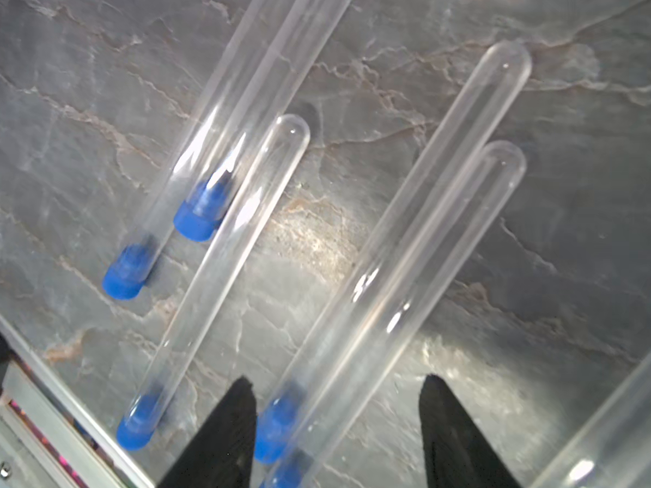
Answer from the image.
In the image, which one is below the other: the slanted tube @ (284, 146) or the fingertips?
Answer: The fingertips.
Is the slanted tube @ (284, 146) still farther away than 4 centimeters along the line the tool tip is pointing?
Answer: Yes.
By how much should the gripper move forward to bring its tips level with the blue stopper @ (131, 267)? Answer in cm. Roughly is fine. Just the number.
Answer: 6
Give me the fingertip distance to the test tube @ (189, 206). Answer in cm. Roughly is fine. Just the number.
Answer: 8
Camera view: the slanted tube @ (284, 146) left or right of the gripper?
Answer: left
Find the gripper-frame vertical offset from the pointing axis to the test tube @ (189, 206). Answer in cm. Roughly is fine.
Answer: up: 2
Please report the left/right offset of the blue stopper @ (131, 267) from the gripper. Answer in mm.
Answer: left: 87
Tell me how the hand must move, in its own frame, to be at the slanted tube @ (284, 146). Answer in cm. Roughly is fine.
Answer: left: 2, up: 4 and forward: 6
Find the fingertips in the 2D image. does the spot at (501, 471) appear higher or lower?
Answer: Lower.
